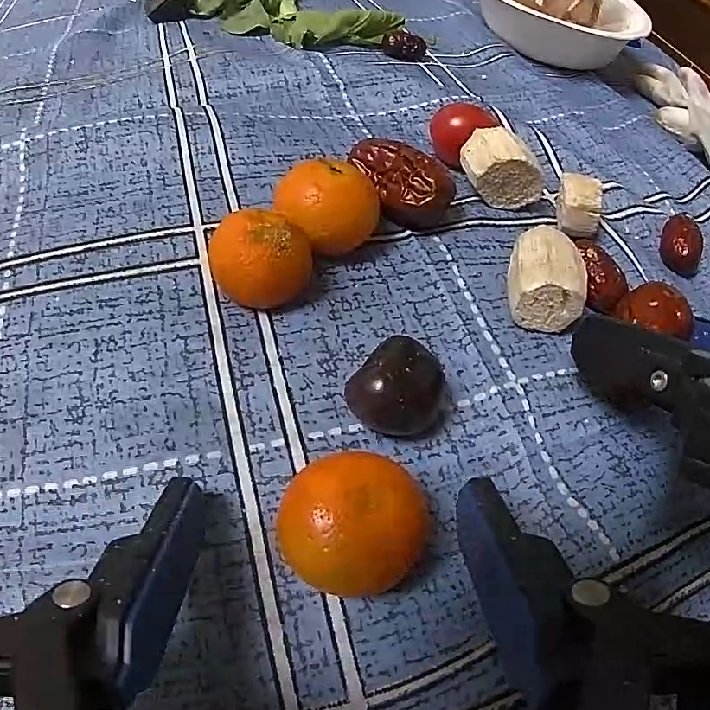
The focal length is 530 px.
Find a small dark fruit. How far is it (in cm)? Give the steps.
Location: (393, 393)
Edges: (369, 427), (432, 355)
Size in pixels = sqrt((432 - 369)**2 + (427 - 355)**2) = 96 px
Real size ~ 2.5 cm
Depth = focal length * real size / size in pixels = 530 * 2.5 / 96 = 13.8 cm
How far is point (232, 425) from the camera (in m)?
0.140
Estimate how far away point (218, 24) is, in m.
0.306
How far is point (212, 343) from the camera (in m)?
0.155
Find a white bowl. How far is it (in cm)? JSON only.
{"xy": [542, 37], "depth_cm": 30.3}
